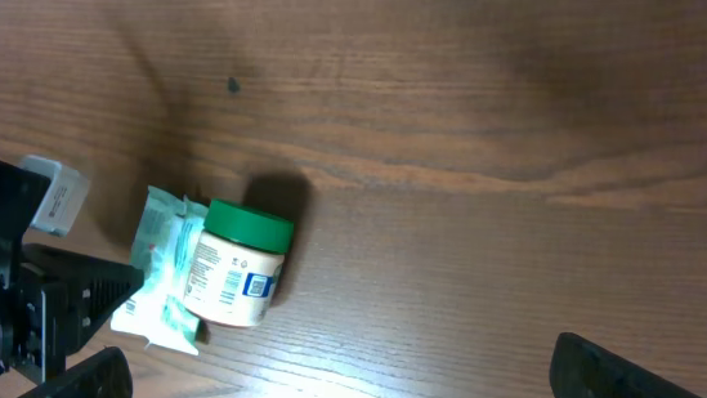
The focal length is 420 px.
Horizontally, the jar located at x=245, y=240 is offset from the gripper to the left.
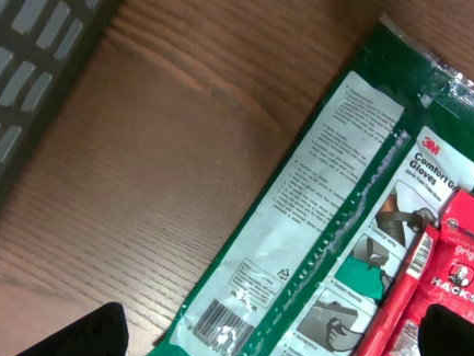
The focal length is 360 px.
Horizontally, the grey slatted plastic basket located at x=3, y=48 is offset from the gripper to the left.
